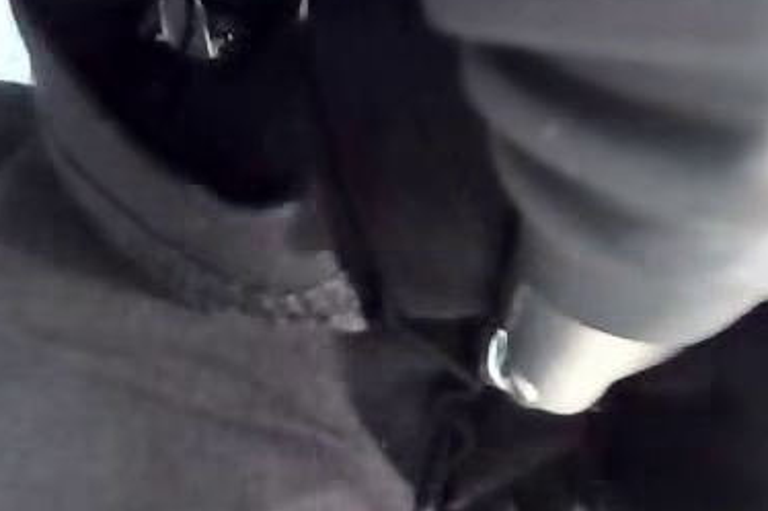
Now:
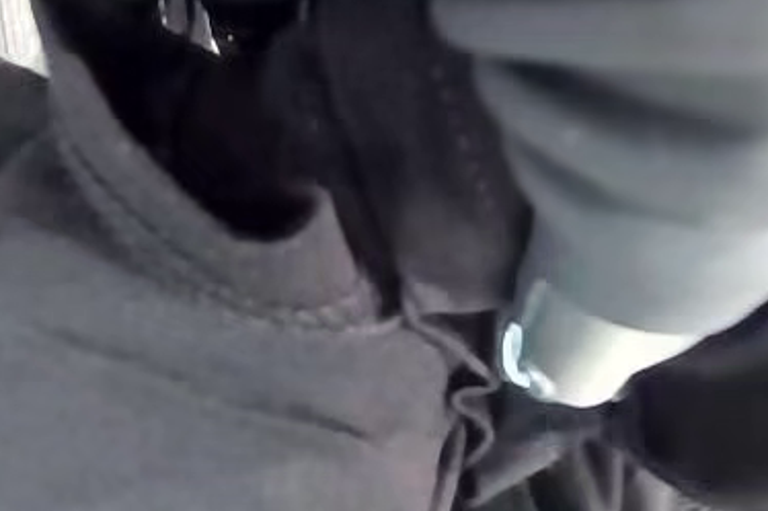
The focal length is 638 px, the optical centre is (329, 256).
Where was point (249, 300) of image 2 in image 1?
moved
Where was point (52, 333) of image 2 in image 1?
moved
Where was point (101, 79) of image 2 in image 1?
on the gripper
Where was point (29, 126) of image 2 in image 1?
on the gripper
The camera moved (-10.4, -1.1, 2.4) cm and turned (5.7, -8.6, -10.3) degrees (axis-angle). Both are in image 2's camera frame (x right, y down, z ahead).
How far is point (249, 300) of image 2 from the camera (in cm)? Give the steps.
In image 1: it moved, so can't triangulate
Depth: about 8.7 cm
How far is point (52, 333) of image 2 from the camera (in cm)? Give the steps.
In image 1: it moved, so can't triangulate
Depth: about 9.3 cm
